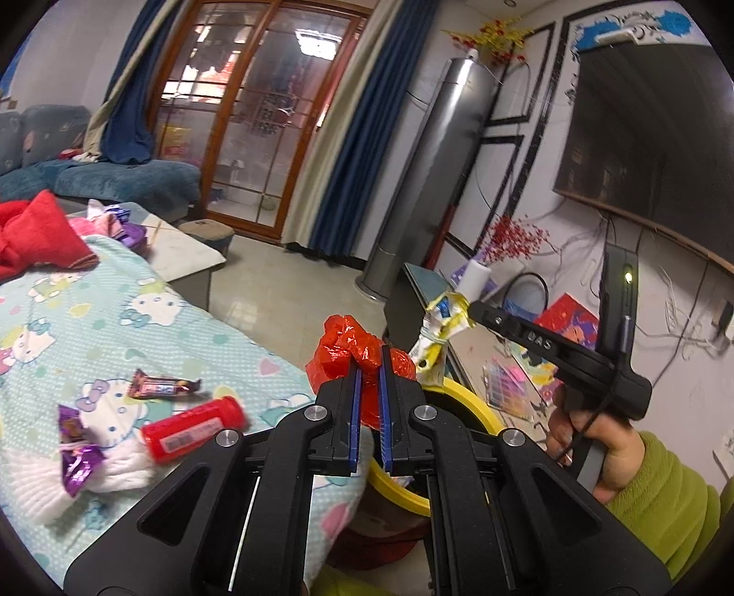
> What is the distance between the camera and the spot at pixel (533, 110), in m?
1.127 metres
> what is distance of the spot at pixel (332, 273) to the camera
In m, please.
2.055 metres
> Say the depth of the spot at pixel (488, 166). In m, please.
1.540 metres
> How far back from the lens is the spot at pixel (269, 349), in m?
1.140 metres
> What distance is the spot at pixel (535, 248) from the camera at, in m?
0.898 metres
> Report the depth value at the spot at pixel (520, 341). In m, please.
0.183 metres
